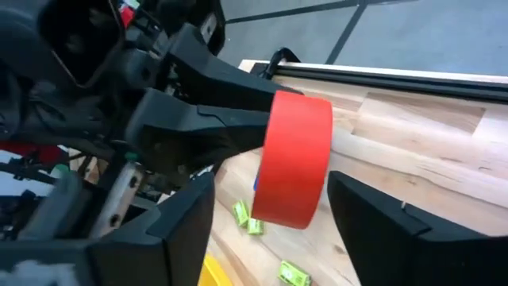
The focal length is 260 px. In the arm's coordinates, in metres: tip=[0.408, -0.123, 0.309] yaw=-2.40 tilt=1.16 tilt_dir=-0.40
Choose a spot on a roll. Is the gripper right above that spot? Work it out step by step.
Roll: at (295, 159)
Spot straight below the gripper: (277, 186)
Error right in the picture ~ 0.012 m
Error up in the picture ~ 0.007 m
Picture right, in the arm's axes = (cos(yaw), sin(yaw)) = (cos(-2.40), sin(-2.40)) = (-0.737, -0.675)
Picture up, in the arm's axes = (-sin(yaw), cos(yaw)) = (0.675, -0.737)
Move = error right * picture right + error up * picture up = 0.012 * (-0.737, -0.675) + 0.007 * (0.675, -0.737) = (-0.004, -0.013) m
New position = tip + move = (0.408, -0.123) + (-0.004, -0.013) = (0.404, -0.136) m
Length of the move = sqrt((-0.004)**2 + (-0.013)**2) = 0.014 m
Lined up (within 0.02 m)? 0.014 < 0.02, so yes
